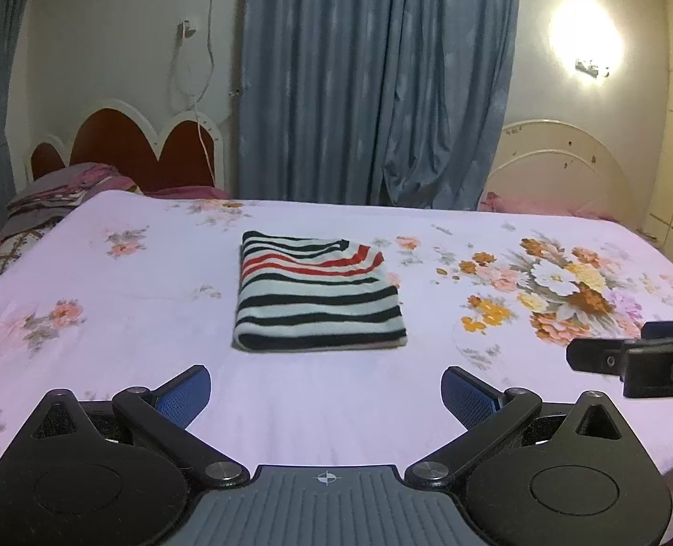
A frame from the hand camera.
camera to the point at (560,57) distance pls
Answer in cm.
162.4 centimetres
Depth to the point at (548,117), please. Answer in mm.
1798 millimetres
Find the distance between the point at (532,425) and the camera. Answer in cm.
8.1 centimetres
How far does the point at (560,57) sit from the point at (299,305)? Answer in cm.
241.0 centimetres
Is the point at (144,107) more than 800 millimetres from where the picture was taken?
yes
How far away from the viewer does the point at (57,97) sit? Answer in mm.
1474 millimetres
